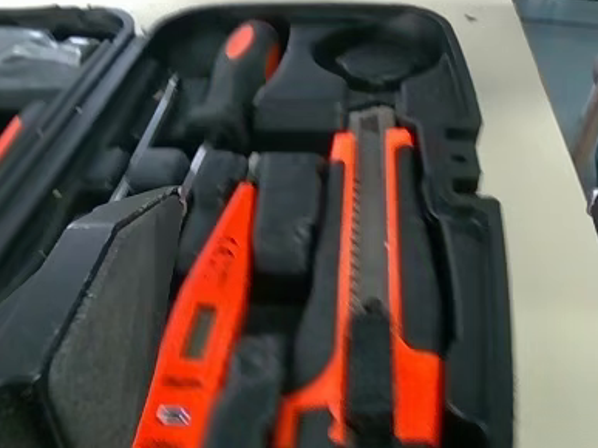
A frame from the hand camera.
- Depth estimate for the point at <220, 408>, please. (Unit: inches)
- 5.6 inches
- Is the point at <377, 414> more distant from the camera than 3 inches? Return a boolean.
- true
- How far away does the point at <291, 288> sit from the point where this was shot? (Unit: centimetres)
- 17.9 centimetres
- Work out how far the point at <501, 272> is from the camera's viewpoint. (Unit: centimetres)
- 15.5 centimetres
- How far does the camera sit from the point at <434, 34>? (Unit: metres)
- 0.260 metres
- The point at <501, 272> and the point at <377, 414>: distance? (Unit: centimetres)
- 5.1 centimetres
